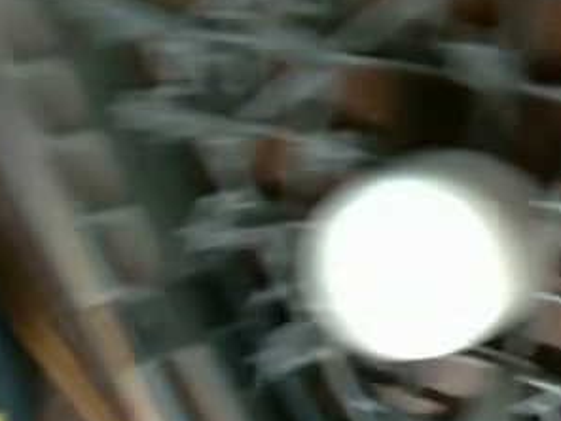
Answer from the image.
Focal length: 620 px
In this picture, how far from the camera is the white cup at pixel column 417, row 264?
About 18.4 cm.
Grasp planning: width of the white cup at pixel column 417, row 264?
Maybe 7.6 cm.
